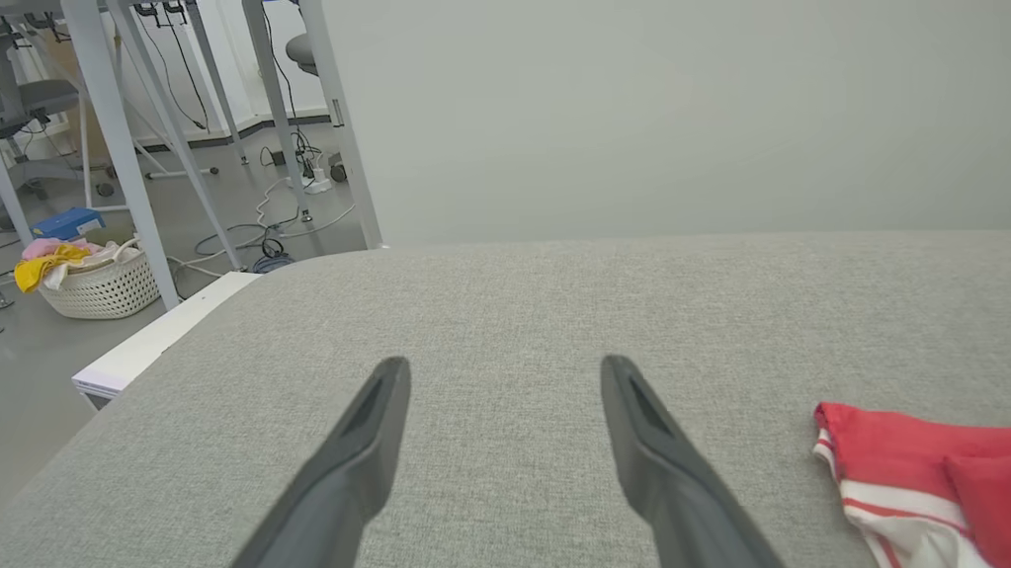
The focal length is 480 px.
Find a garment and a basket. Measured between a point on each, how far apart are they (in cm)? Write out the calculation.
Garment: at (31, 270), depth ≈ 110.5 cm
Basket: at (110, 289), depth ≈ 116.7 cm
Difference in the image plane ≈ 15.9 cm
Depth difference = 116.7 − 110.5 = 6.2 cm
Total distance = √(difference in the image plane² + depth difference²) = √(15.9² + 6.2²) = 17.1 cm
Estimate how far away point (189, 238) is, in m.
1.623
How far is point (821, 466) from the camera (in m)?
0.204
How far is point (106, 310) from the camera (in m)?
1.194
